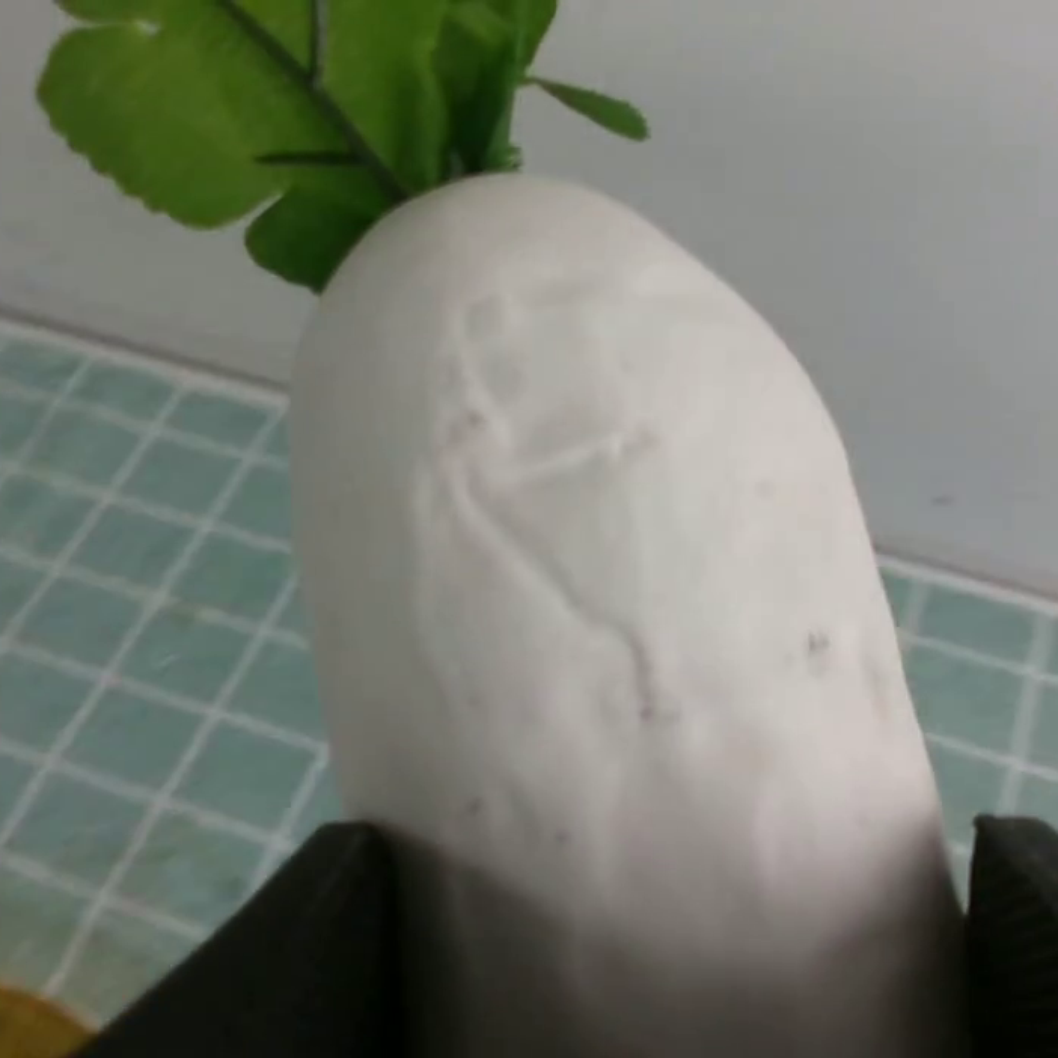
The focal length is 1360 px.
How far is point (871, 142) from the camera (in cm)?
37.8
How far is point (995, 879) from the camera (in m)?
0.107
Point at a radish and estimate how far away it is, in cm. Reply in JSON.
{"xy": [576, 514], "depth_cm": 9.6}
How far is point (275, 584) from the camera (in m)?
0.552
